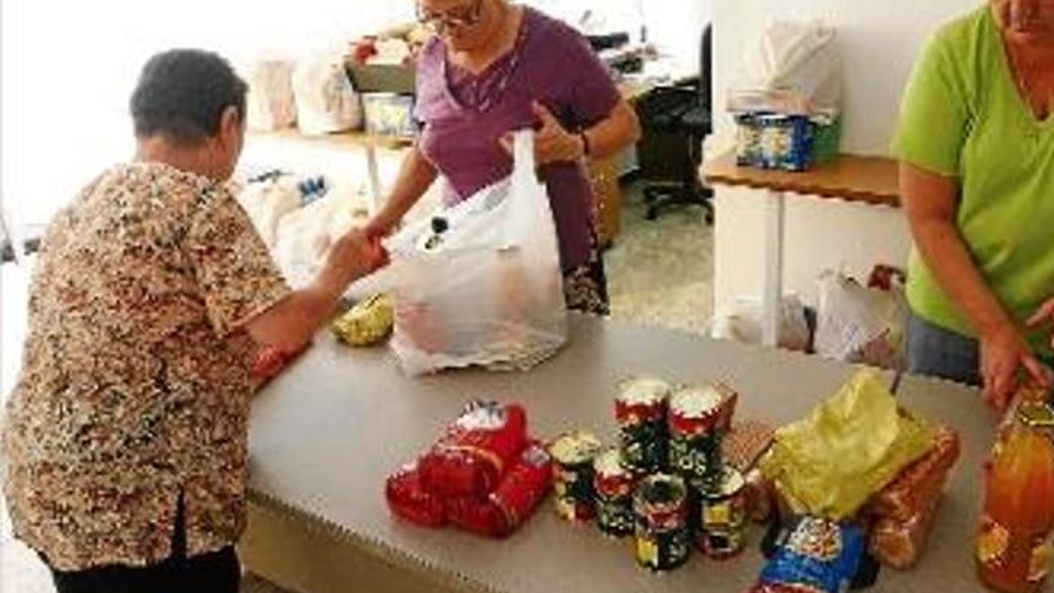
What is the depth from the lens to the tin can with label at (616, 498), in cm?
111.6
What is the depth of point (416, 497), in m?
1.183
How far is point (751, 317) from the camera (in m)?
2.779
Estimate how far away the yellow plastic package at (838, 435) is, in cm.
109.7
